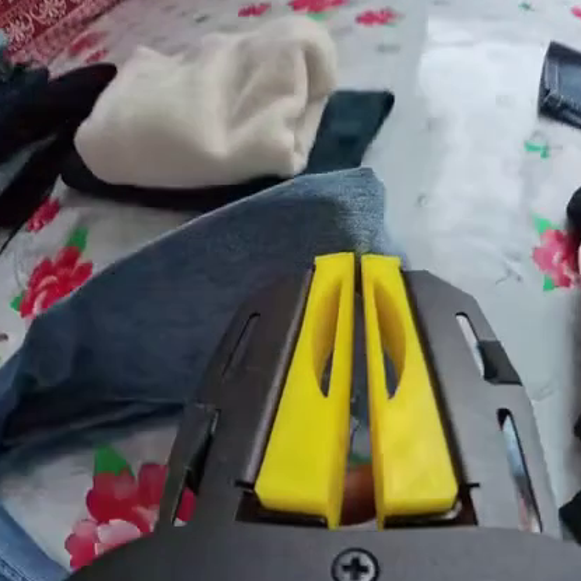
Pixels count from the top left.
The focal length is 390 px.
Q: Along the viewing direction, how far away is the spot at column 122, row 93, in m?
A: About 0.412 meters.
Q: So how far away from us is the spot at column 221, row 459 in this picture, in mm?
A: Somewhere near 68 millimeters.
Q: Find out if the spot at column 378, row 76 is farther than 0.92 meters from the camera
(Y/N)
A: N
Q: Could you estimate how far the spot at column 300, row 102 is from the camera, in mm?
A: Its depth is about 364 millimeters.
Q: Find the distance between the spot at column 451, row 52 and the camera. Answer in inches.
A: Looks like 19.5 inches.
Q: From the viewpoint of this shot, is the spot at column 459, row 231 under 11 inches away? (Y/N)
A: N
